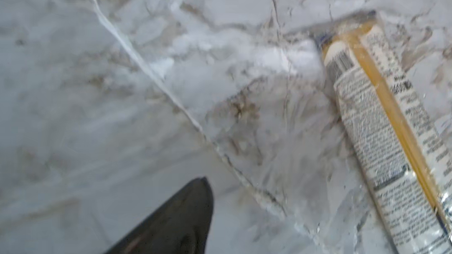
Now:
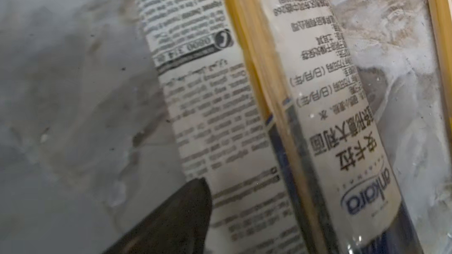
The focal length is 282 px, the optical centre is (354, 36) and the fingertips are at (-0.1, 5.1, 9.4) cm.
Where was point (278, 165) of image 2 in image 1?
[444, 233]
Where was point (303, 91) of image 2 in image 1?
[448, 192]
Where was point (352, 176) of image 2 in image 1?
out of view
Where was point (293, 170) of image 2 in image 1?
[451, 235]
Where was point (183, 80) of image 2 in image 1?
[392, 192]
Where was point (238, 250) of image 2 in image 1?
out of view
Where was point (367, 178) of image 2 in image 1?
out of view
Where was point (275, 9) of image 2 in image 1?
[427, 151]
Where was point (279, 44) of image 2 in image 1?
[432, 169]
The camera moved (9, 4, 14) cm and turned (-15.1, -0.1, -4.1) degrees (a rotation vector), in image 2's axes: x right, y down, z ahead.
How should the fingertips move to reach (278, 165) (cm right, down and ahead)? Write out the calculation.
In image 1: (444, 233)
Lens distortion: small
Without the rotation = (444, 233) rotated by (15.1, 0.1, 4.1) degrees = (423, 143)
Disparity in x = 423 - 278 = 145 px
Pixels from centre = 423 - 354 = 69 px
Depth = (focal length * move right - pixels from centre * move ahead) / disparity = (282 * 9 - 69 * 14) / 145 = (2538 - 966) / 145 = 1572 / 145 = 10.8 cm
Right of the camera: about -2.9 cm
Down from the camera: about 4.6 cm
From the fingertips = (right, down, depth) - fingertips = (-2.9, 4.6, 10.8) - (-0.1, 5.1, 9.4) = (-2.8, -0.5, 1.4) cm
Between the fingers? maybe
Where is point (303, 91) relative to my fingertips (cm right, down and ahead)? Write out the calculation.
In image 1: (448, 192)
Lens distortion: small
Without the rotation = (448, 192) rotated by (15.1, 0.1, 4.1) degrees = (431, 111)
Disparity in x = 431 - 303 = 128 px
Pixels from centre = 431 - 354 = 77 px
Depth = (focal length * move right - pixels from centre * move ahead) / disparity = (282 * 9 - 77 * 14) / 128 = (2538 - 1078) / 128 = 1460 / 128 = 11.4 cm
Right of the camera = (x - centre x) * depth / focal length = (303 - 354) * 11.4 / 282 = -2.1 cm
Down from the camera = (y - centre y) * depth / focal length = (91 - 36) * 11.4 / 282 = 2.2 cm
From the fingertips = (right, down, depth) - fingertips = (-2.1, 2.2, 11.4) - (-0.1, 5.1, 9.4) = (-2.0, -2.9, 2.0) cm
Between the fingers? no
